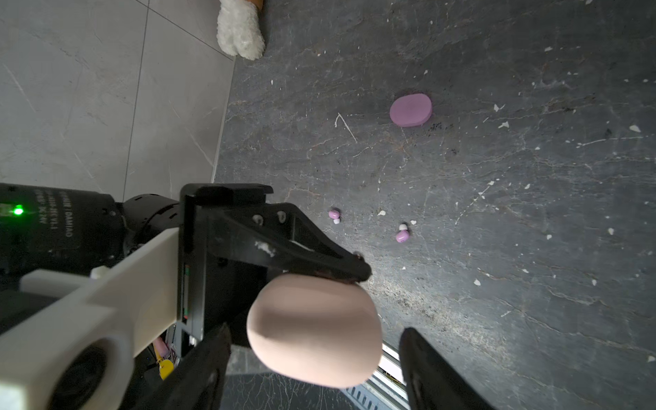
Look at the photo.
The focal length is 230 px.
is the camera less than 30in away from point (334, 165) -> yes
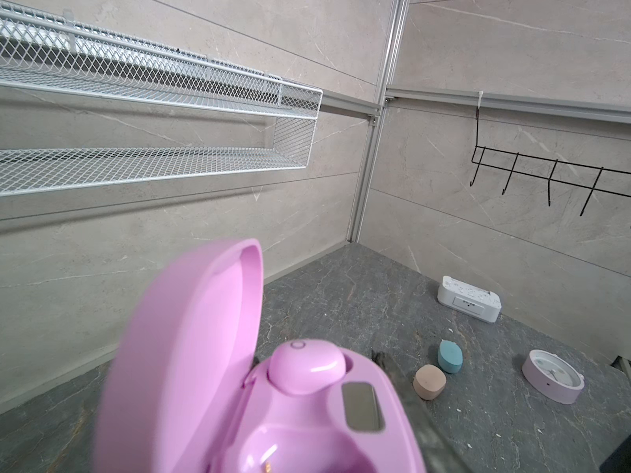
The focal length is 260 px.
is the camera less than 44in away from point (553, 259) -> yes
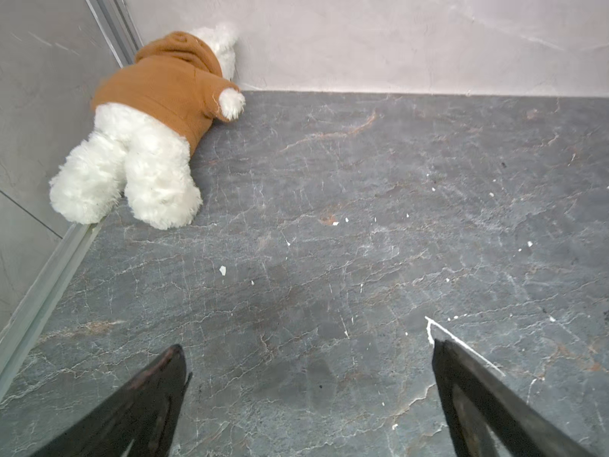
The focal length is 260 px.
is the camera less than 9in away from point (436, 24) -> no
